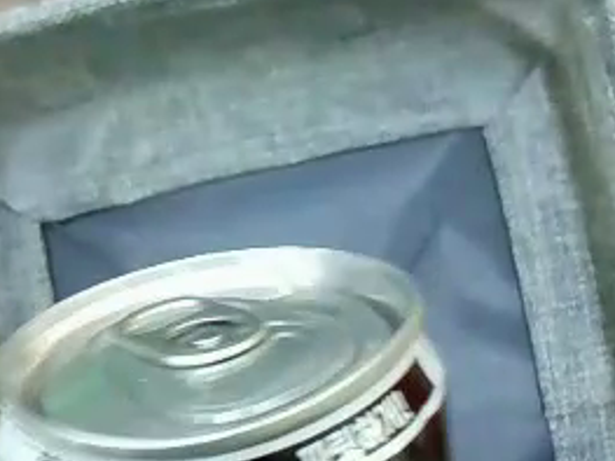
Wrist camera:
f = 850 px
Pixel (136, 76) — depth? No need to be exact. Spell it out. Twenty-eight centimetres
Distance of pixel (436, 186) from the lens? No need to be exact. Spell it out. Twenty-nine centimetres
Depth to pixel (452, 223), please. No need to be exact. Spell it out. Twenty-nine centimetres
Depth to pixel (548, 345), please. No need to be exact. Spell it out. Twenty-eight centimetres
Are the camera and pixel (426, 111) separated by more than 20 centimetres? Yes
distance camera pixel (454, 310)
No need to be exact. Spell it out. Twenty-eight centimetres
